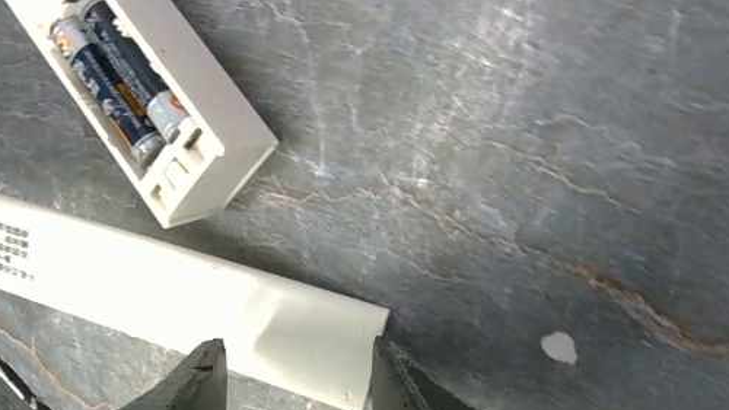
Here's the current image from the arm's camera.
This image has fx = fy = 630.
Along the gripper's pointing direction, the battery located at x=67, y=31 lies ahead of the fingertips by 64 mm.
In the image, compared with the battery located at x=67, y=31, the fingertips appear lower.
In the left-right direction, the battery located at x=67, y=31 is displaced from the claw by 56 mm left.
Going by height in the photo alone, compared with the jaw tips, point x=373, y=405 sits lower.
